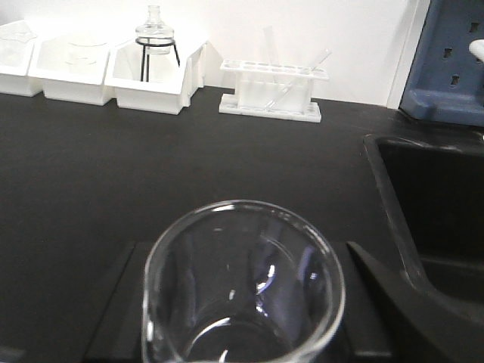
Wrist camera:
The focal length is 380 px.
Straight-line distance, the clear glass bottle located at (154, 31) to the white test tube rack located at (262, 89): 24.5 cm.
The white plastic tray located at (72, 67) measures 15.6 cm across.
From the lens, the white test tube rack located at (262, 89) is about 80.1 cm away.
